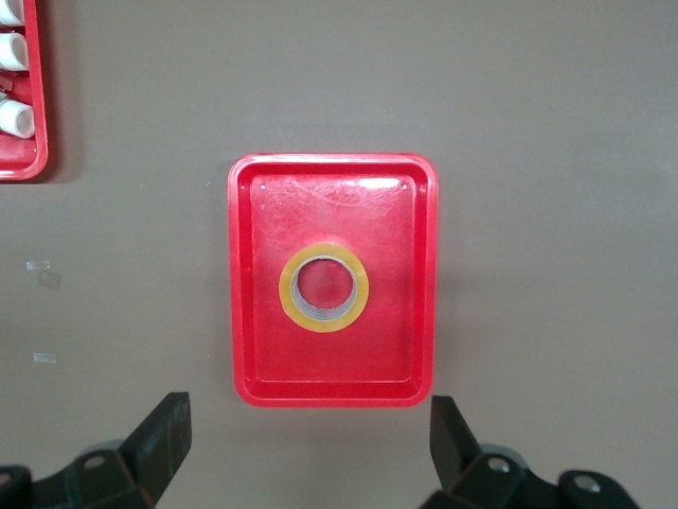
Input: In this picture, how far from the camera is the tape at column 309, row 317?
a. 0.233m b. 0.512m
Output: b
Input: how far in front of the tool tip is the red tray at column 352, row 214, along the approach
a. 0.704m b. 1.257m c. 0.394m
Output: c
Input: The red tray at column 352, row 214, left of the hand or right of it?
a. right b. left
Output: a
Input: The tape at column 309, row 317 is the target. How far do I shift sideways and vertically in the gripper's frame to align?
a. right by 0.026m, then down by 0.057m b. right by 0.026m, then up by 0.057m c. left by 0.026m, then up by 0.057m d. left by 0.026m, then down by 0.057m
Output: d
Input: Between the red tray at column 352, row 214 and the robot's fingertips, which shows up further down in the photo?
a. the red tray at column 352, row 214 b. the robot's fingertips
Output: b
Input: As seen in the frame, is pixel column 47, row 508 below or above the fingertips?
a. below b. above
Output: a
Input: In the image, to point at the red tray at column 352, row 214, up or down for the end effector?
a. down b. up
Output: b
